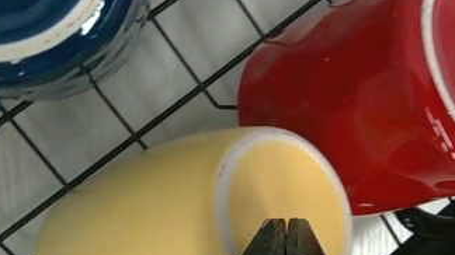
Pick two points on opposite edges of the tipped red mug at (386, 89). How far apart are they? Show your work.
True size ≈ 7.5 cm
Edges: (341, 5), (444, 196)
Size in the image = √((444 − 341)² + (196 − 5)²) = 217 px
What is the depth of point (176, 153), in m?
0.17
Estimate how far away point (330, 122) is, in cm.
18.8
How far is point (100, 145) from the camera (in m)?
0.23
